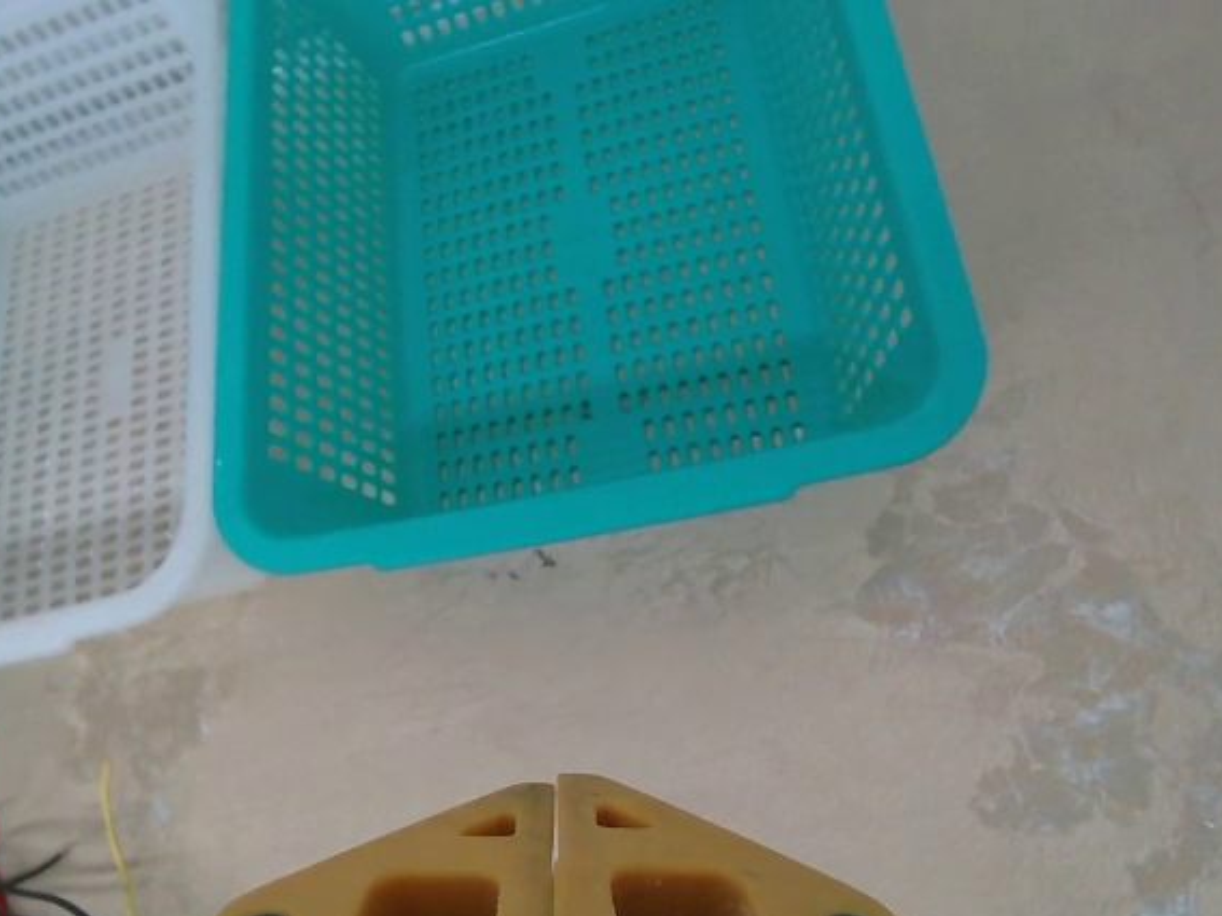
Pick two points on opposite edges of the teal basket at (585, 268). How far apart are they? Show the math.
Real size ≈ 26.9 cm
Edges: (223, 286), (968, 286)
Apparent size = 968 − 223 = 745 px
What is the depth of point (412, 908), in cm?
7.4
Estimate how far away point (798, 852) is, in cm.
31.9
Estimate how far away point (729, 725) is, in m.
0.339
